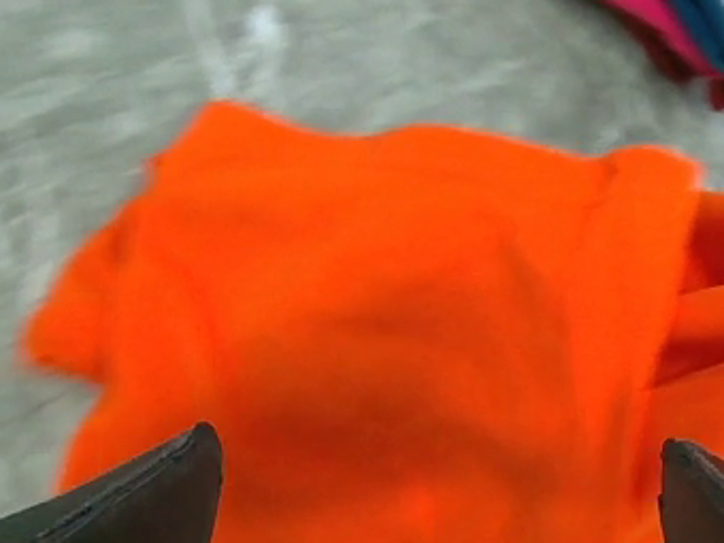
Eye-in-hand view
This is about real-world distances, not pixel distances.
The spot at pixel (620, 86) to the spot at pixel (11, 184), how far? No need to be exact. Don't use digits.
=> Thirty-one centimetres.
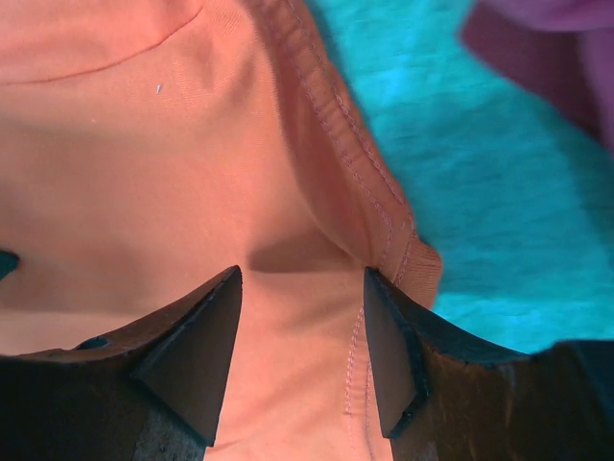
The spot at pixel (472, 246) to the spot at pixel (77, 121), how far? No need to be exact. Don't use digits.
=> Fifteen centimetres.
